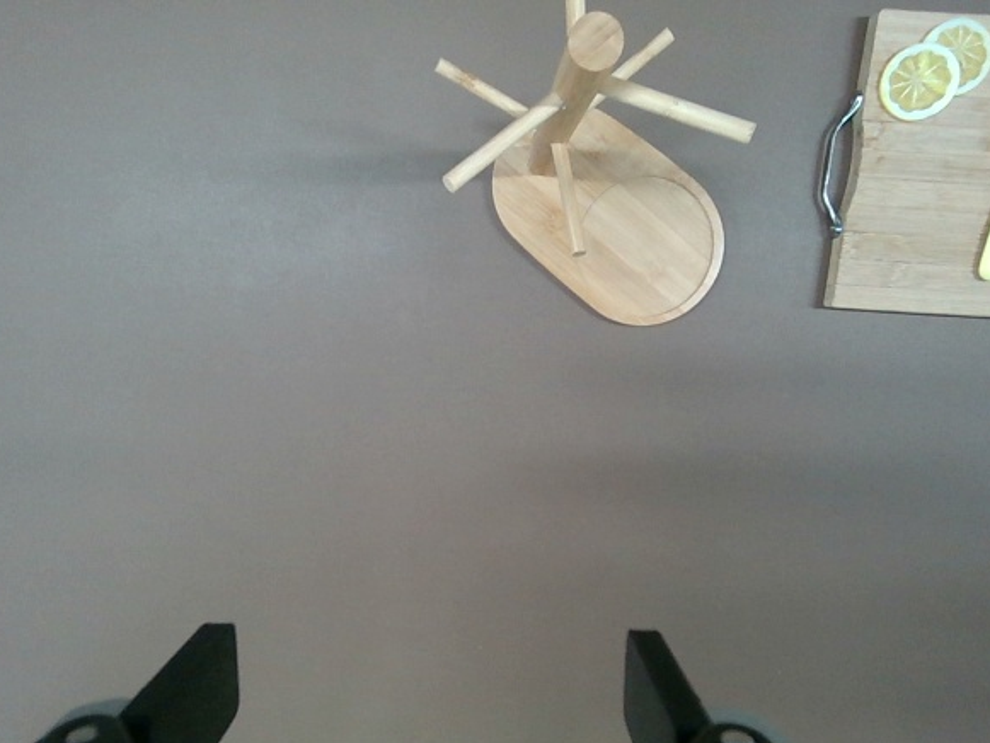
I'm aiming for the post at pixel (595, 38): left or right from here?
Right.

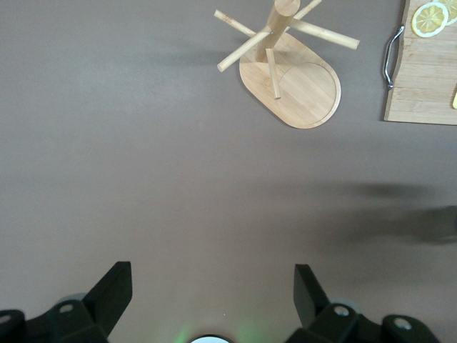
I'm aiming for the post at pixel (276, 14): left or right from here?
Right.

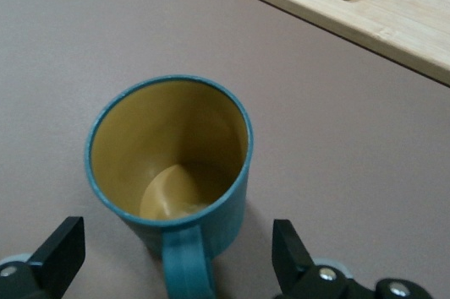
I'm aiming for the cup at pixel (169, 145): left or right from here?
Left.

